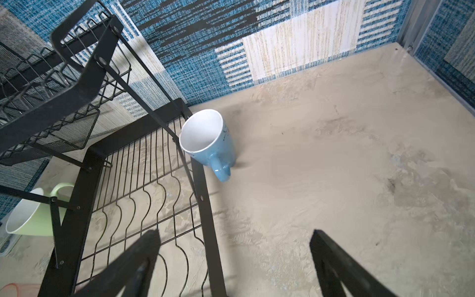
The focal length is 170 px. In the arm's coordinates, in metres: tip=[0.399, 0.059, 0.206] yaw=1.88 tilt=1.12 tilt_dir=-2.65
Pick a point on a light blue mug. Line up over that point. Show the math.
Light blue mug: at (205, 137)
Spot straight below the gripper: (279, 263)
Error right in the picture ≈ -0.105 m
Error up in the picture ≈ 0.189 m
Picture right, in the arm's axes = (cos(yaw), sin(yaw)) = (cos(1.88), sin(1.88)) = (-0.304, 0.953)
Picture up, in the arm's axes = (-sin(yaw), cos(yaw)) = (-0.953, -0.304)
Move = error right × picture right + error up × picture up = -0.105 × (-0.304, 0.953) + 0.189 × (-0.953, -0.304) = (-0.148, -0.158) m
Goal = tip + move = (0.399, 0.059) + (-0.148, -0.158) = (0.251, -0.099) m
Length of the move = √((-0.148)² + (-0.158)²) = 0.216 m
Lined up before the move (within 0.02 m)? 0.216 ≥ 0.02, so no
